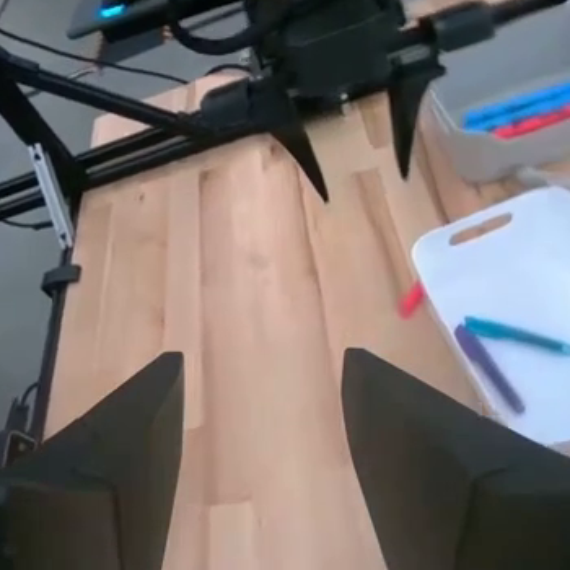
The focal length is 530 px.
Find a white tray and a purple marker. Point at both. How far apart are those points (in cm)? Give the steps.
White tray: at (544, 276), depth ≈ 48.0 cm
Purple marker: at (469, 342), depth ≈ 47.2 cm
Difference in the image plane ≈ 9.5 cm
Depth difference = 48.0 − 47.2 = 0.8 cm
Total distance = √(difference in the image plane² + depth difference²) = √(9.5² + 0.8²) = 9.5 cm
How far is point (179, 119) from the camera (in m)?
0.743
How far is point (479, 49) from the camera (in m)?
0.574
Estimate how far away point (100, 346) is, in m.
0.641
